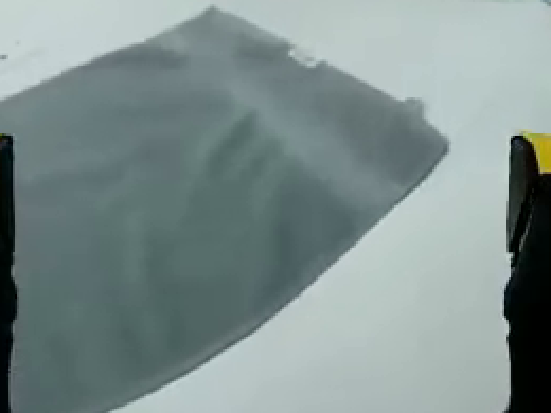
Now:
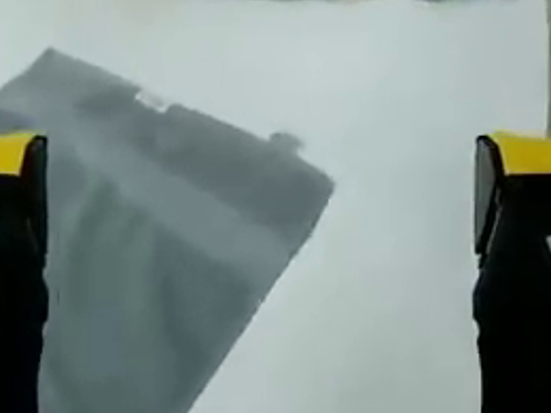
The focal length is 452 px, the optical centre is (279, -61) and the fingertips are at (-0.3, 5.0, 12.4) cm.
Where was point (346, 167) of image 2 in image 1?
[462, 133]
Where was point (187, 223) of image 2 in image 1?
[314, 158]
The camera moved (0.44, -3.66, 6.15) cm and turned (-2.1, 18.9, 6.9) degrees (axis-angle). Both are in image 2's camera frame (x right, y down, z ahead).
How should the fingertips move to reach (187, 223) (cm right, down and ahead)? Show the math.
Same point in image 1: (314, 158)
Lens distortion: too large to triangulate
Depth by eye ≈ 26.7 cm
Right of the camera ≈ -6.4 cm
Down from the camera ≈ 20.0 cm
Offset = (right, down, depth) - fingertips = (-6.4, 20.0, 26.7) - (-0.3, 5.0, 12.4) = (-6.1, 15.0, 14.3) cm
Between the fingers? no
